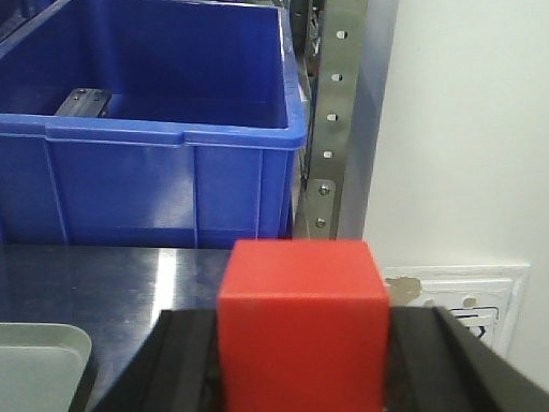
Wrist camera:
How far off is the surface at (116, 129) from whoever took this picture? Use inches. 19.2
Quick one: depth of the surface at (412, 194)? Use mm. 798
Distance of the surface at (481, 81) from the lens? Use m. 0.725
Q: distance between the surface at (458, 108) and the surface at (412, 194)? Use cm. 14.3
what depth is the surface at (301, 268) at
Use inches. 4.2
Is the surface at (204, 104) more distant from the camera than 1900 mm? No
